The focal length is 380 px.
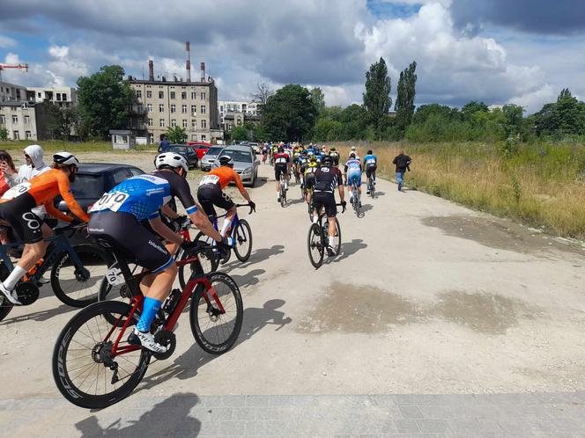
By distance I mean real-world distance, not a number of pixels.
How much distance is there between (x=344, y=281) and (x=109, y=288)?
326 centimetres

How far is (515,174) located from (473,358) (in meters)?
11.6

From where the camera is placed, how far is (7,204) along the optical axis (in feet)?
13.9

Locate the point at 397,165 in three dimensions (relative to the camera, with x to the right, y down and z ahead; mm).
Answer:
(4459, -2258, 15969)

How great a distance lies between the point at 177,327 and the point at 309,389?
1.84 m

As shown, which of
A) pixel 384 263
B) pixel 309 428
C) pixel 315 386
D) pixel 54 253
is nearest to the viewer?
pixel 309 428

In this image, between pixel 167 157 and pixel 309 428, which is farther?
pixel 167 157

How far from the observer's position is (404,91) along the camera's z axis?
201 ft

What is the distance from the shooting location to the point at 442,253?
7.42m

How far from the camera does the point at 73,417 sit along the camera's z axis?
9.29 feet

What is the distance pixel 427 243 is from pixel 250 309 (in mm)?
4896

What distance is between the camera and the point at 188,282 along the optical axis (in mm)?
3568

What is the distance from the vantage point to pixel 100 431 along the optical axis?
2691mm

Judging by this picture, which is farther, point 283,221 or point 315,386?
point 283,221

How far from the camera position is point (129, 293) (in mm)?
3926

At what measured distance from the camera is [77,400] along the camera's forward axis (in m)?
2.83

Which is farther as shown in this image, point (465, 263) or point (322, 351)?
point (465, 263)

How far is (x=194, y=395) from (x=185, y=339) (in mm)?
1024

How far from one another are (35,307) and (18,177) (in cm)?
205

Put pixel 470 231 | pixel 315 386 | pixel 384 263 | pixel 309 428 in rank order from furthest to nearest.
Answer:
pixel 470 231
pixel 384 263
pixel 315 386
pixel 309 428

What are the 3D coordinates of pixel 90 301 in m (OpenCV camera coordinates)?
(-2.67, 1.09, 4.98)

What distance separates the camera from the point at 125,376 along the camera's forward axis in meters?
3.14

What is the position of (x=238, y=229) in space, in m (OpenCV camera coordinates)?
(-0.96, 0.18, 6.65)
